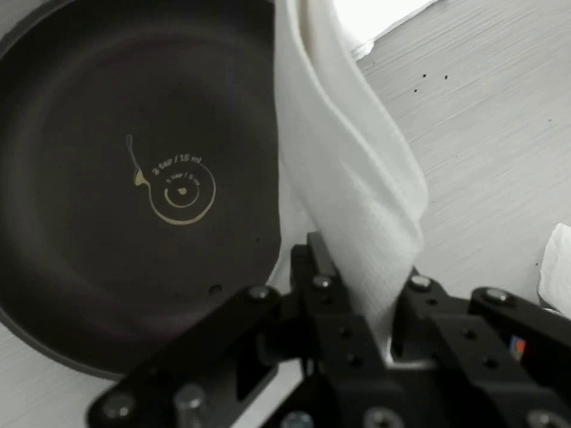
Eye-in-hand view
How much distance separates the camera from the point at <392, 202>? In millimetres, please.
133 millimetres

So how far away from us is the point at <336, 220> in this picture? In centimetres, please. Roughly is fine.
14 centimetres

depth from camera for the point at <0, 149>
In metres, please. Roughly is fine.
0.30 metres

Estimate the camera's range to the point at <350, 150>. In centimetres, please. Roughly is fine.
13 centimetres

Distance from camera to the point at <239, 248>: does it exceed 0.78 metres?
no

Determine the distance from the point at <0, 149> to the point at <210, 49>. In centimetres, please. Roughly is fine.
17 centimetres

